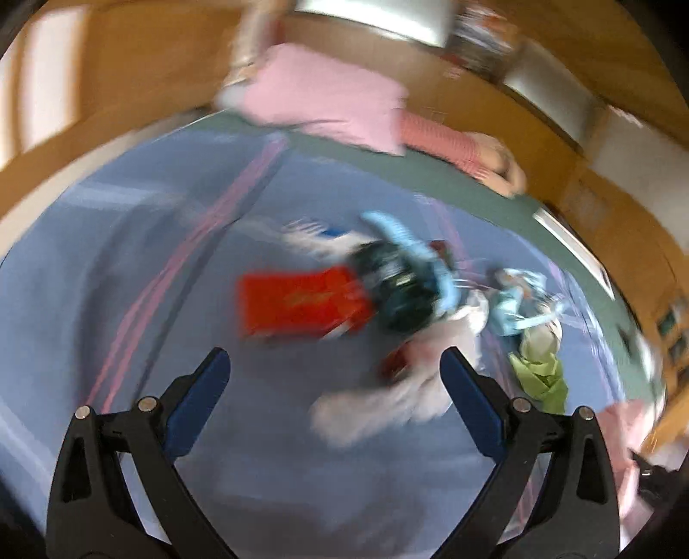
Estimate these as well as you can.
- The surface at column 195, row 431 is how far from the camera (centimeters)? Reply in plain English.
- It's roughly 7.0 cm from the lens.
- I need to know which of the surface at column 357, row 353 and the surface at column 285, row 136 is farther from the camera. Reply in plain English.
- The surface at column 285, row 136.
- what is distance of the surface at column 520, row 140 to the camera
Measure in centimeters. Reply in plain English.
- It's roughly 105.8 cm from the lens.
- Work out which of the surface at column 330, row 483 and the surface at column 485, row 212 is closer to the camera. Reply in plain English.
- The surface at column 330, row 483 is closer to the camera.
- From where this photo was taken, how far away is the surface at column 236, row 334 (centimeters)? Reply in plain English.
- 19.0 cm or so.
